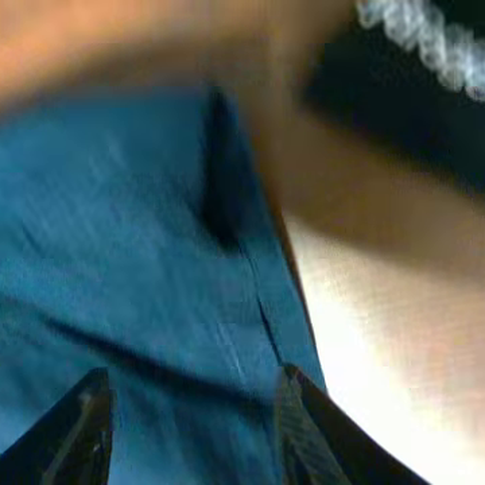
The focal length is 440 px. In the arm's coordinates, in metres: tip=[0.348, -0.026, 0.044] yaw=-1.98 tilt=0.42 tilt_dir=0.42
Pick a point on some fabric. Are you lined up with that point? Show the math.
Fabric: pixel (26, 251)
Where the gripper would land: (244, 320)
Offset right in the picture ≈ -0.087 m
Offset up in the picture ≈ 0.019 m
Picture right, in the arm's axes = (cos(yaw), sin(yaw)) = (cos(-1.98), sin(-1.98)) = (-0.398, -0.917)
Picture up, in the arm's axes = (-sin(yaw), cos(yaw)) = (0.917, -0.398)
Move = offset right · picture right + offset up · picture up = -0.087 · (-0.398, -0.917) + 0.019 · (0.917, -0.398) = (0.052, 0.072) m
New position = tip + move = (0.348, -0.026) + (0.052, 0.072) = (0.400, 0.046) m
Distance to move = √(0.052² + 0.072²) = 0.089 m
Lined up (within 0.02 m)? 0.089 ≥ 0.02, so no
